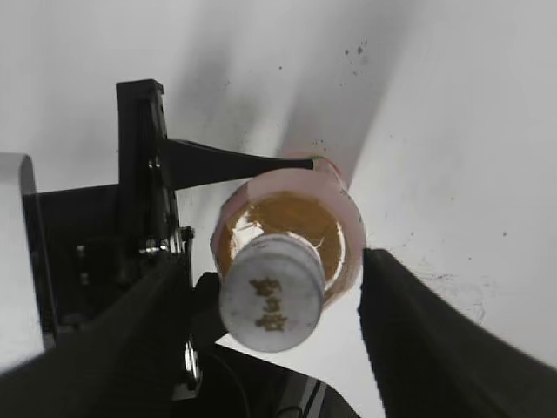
(1) From this photo, how wide is the white cap? Use a full sentence.
Solution: Side to side, the width of the white cap is about 29 millimetres.
(2) the depth at the bottle? Use a full sentence.
Solution: The bottle sits 120 millimetres from the camera.
